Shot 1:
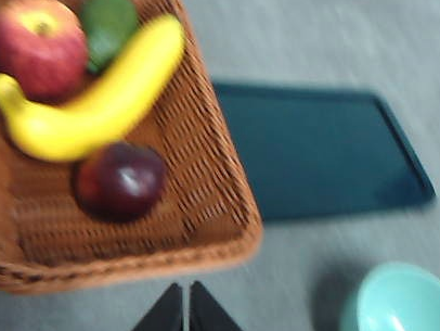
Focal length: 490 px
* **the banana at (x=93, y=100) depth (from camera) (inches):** 14.6
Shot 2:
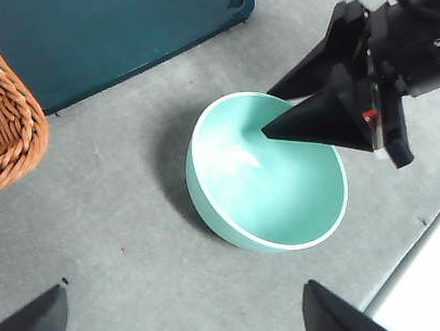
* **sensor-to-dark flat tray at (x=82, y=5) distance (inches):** 15.9
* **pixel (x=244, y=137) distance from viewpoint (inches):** 15.9
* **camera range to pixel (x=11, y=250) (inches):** 11.7
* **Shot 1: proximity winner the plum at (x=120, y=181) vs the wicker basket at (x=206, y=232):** plum
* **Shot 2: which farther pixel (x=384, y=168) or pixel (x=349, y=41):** pixel (x=384, y=168)
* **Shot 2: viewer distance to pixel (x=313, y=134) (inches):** 13.9
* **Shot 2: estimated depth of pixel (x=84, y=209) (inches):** 13.0
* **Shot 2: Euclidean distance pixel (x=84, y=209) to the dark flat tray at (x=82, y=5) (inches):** 7.1
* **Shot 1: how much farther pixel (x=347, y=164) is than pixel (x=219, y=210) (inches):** 6.1
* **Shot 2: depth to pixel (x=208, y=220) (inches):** 13.5
